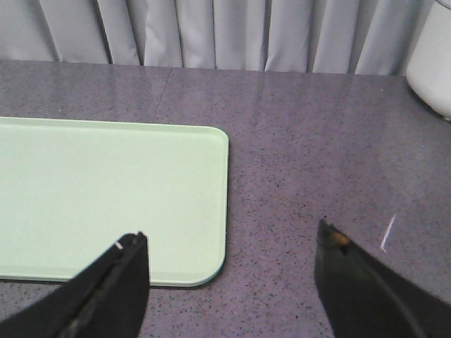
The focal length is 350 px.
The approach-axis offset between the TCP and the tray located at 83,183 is 288 millimeters.
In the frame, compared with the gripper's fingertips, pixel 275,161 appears higher.
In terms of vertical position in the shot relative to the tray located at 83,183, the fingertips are further down.
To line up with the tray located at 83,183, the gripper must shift left.
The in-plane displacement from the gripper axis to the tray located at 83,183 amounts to 175 millimeters left and 104 millimeters down.
